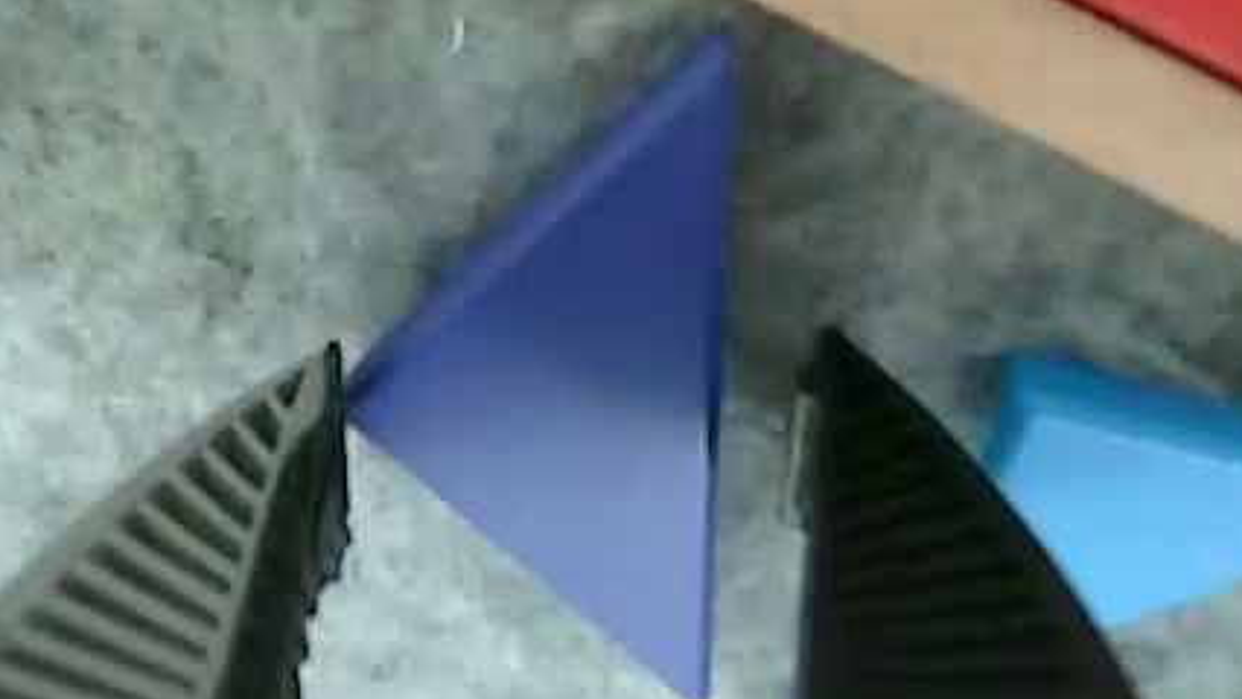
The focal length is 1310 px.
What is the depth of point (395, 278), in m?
0.122
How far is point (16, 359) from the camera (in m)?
0.132
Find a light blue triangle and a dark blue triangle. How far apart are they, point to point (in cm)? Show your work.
Light blue triangle: at (1144, 467), depth ≈ 11.0 cm
Dark blue triangle: at (575, 400), depth ≈ 11.5 cm
Offset across the image ≈ 4.7 cm
Depth offset = 11.5 - 11.0 = 0.5 cm
Total distance = sqrt(offset across the image^2 + depth offset^2) = sqrt(4.7^2 + 0.5^2) = 4.7 cm
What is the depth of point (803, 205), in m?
0.114
